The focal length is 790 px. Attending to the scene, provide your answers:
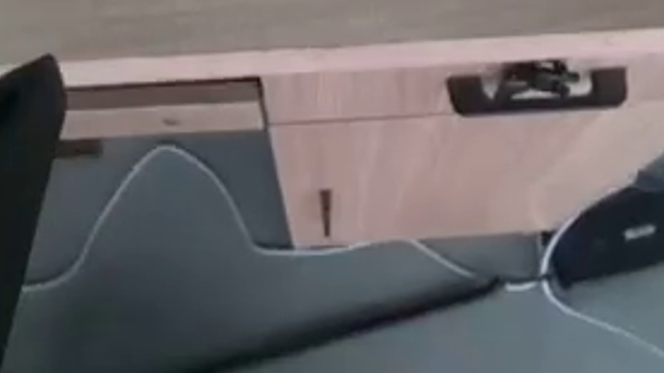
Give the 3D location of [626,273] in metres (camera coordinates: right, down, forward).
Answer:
(0.391, 0.114, 1.075)

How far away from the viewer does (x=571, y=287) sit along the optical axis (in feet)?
3.517

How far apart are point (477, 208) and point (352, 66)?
1.518ft

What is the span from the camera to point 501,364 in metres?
1.049

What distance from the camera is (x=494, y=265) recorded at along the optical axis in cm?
106.6

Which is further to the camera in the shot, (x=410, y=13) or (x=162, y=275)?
(x=162, y=275)

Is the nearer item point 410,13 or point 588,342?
point 410,13

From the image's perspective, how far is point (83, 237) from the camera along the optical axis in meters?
1.024

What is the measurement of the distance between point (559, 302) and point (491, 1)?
28.95 inches

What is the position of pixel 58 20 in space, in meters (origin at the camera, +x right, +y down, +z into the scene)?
(-0.138, -0.083, 0.384)

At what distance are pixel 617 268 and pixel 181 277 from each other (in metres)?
0.579

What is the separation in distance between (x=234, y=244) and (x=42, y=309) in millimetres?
259

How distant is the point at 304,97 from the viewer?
1.587 ft

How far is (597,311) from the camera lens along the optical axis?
3.503 ft

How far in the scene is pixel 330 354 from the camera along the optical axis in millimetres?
1033

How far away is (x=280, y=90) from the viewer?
1.520ft

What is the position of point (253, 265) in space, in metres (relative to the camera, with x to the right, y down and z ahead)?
(-0.104, 0.101, 1.031)

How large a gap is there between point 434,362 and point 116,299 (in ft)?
1.367

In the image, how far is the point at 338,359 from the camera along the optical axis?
1.034m

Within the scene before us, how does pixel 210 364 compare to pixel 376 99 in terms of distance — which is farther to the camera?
pixel 210 364

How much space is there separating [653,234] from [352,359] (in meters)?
0.441
